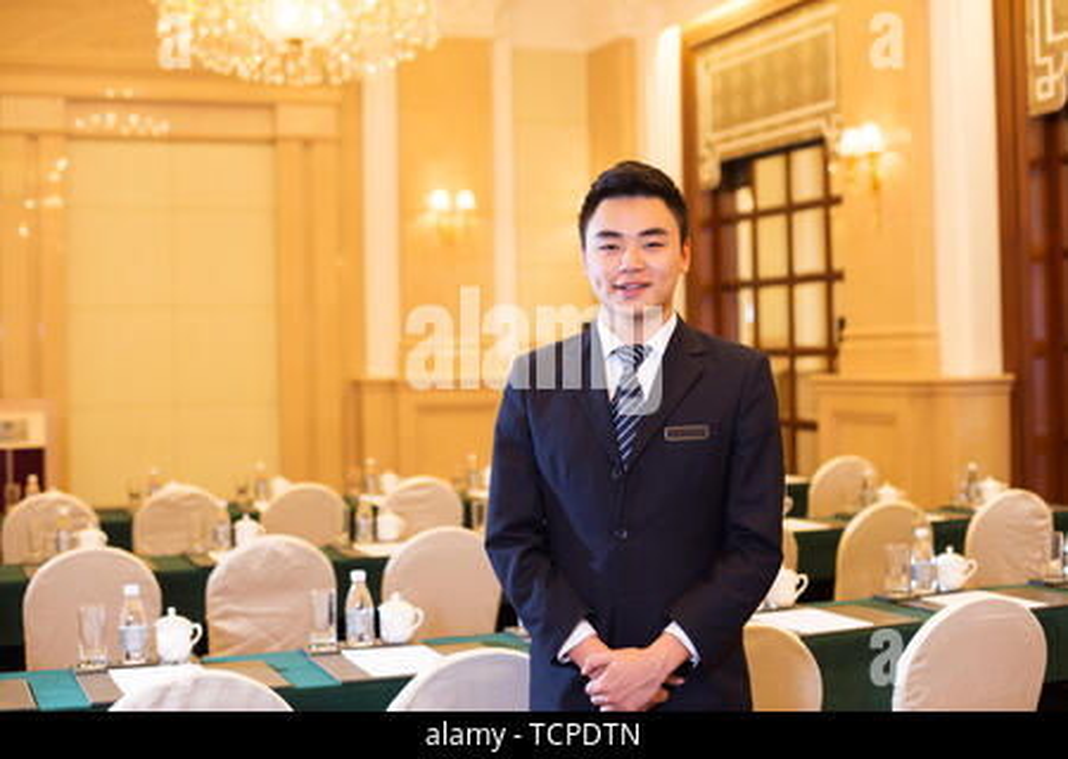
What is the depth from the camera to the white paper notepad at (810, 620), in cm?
396.3
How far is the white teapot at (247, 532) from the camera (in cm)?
600.8
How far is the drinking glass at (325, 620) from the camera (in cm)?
378.5
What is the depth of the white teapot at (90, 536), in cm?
572.3
